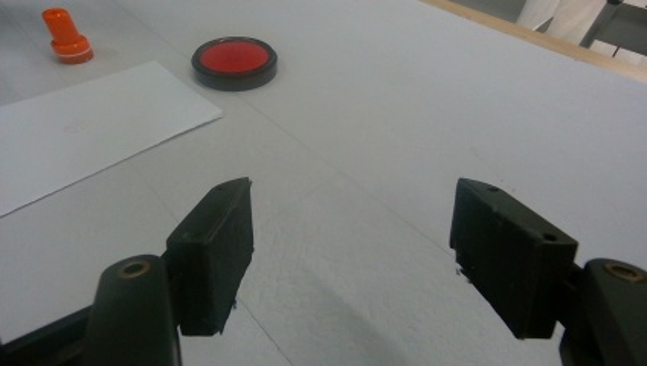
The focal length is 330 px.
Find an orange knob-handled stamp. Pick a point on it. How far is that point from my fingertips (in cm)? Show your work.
Where the fingertips would meet: at (349, 201), depth ≈ 11.2 cm
Orange knob-handled stamp: at (70, 44), depth ≈ 26.7 cm
Forward = object depth − fingertip depth = 26.7 − 11.2 = 15.5 cm
Right of the fingertips ≈ -21.3 cm
Down from the fingertips ≈ -11.8 cm
Total distance = √(forward² + right² + down²) = √(15.5² + (-21.3)² + (-11.8)²) = 28.9 cm
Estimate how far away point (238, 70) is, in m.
0.257
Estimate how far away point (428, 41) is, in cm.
33.8
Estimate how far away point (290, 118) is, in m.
0.240
